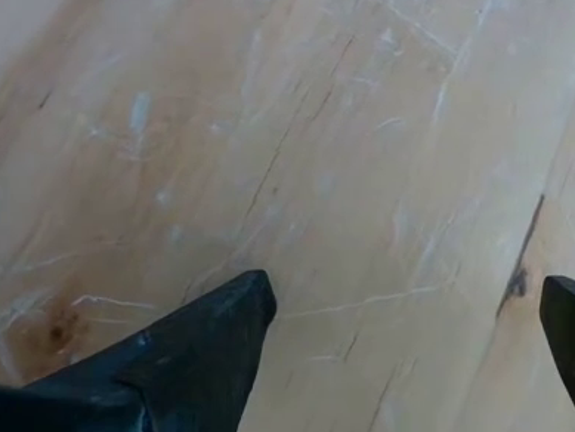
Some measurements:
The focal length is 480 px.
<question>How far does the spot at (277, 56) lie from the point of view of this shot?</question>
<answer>Approximately 0.108 meters.</answer>
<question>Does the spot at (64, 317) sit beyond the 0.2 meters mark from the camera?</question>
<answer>Nope.</answer>
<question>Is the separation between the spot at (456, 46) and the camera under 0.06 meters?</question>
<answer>Nope.</answer>
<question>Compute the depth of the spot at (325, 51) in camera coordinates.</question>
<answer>Approximately 0.111 meters.</answer>
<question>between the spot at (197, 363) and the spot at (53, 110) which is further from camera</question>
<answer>The spot at (53, 110).</answer>
